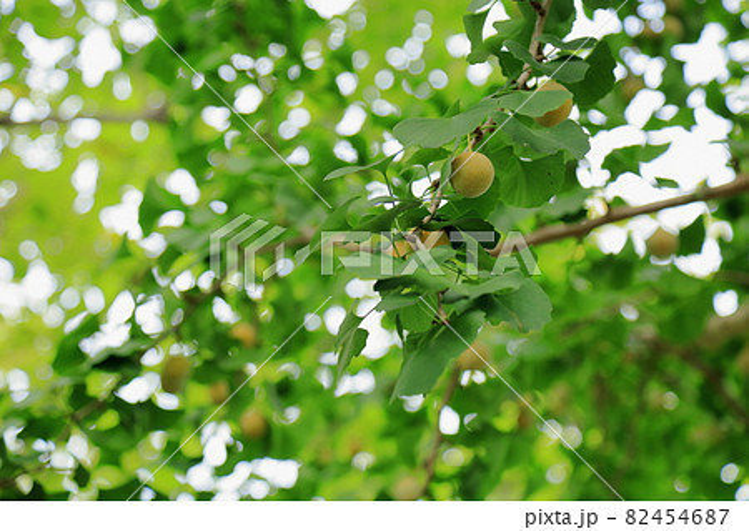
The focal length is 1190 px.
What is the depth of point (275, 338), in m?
1.078
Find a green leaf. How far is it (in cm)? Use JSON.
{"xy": [441, 127], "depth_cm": 63.6}
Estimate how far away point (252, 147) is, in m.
1.089
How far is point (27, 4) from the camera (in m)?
1.271
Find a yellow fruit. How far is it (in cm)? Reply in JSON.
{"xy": [471, 173], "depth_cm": 66.7}
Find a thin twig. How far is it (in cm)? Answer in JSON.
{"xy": [436, 428], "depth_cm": 103.5}
